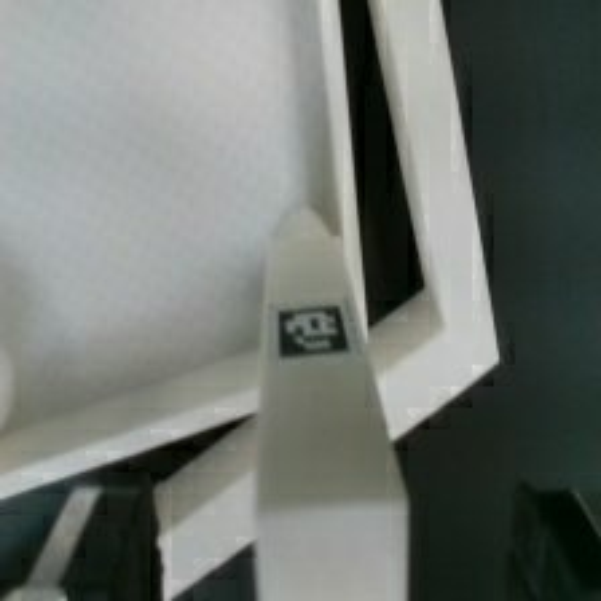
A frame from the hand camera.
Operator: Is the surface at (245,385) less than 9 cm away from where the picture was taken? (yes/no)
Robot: no
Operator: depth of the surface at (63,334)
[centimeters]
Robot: approx. 20.8 cm
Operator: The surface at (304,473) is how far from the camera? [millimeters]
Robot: approx. 91 mm
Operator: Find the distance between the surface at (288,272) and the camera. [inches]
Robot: approx. 6.3 in
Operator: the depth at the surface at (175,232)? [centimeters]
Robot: approx. 20.1 cm
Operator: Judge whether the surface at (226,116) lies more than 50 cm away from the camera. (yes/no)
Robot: no
